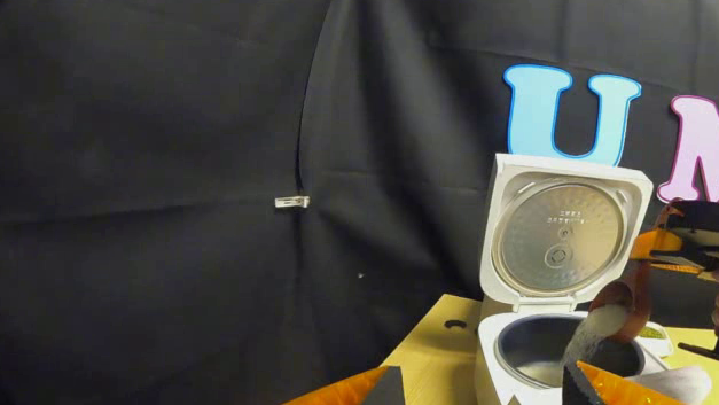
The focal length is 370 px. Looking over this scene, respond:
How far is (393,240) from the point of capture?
95.6 cm

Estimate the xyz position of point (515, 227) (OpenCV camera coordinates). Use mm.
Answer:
(208, 39, 459)

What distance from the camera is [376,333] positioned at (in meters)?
1.041

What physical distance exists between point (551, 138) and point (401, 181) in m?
0.386

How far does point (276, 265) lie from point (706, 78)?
1207 mm

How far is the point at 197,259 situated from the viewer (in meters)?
0.735

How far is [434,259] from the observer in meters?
0.939

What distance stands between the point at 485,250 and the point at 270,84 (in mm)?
655

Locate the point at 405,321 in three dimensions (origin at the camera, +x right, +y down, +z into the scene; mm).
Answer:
(116, 389, 1004)

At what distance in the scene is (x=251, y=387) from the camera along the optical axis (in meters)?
0.853

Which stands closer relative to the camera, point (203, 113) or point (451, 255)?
point (203, 113)

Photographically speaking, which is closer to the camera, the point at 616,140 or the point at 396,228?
the point at 616,140

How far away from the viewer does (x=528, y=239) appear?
18.37 inches

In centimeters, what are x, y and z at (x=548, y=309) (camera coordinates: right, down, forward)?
(28.5, 19.4, 49.4)

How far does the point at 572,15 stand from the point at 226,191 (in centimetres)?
92.2

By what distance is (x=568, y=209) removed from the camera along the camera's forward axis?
434 millimetres

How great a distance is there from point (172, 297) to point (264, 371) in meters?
0.380

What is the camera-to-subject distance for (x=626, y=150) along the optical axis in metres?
0.665

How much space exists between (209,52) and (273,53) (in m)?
0.184

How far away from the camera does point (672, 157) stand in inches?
23.98

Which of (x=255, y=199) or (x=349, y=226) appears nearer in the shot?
(x=255, y=199)
